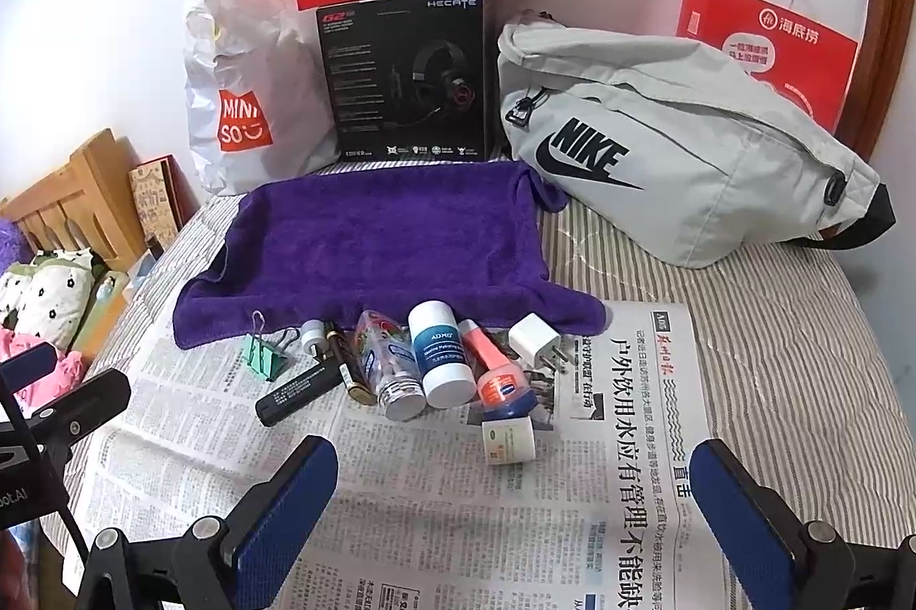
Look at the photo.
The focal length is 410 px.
To bring the red paper bag at (768,46) to the white-and-blue bottle at (442,356), should the robot move it toward the left or the right side of the image?
left

So the gripper opens to 2 centimeters. Is the white-and-blue bottle at (442,356) too wide for it? (yes/no)
yes

If the robot picked up the small white jar at (507,440) and set it down at the purple towel at (385,241), would the object move farther from the camera or closer to the camera?
farther

State whether the grey bag at (681,161) lies to the right or left of the white-and-blue bottle at (442,356) as seen in the image.
right

In the wrist camera image, does the grey bag at (681,161) need to be moved right or left to be at the orange tube at (499,372)?
left

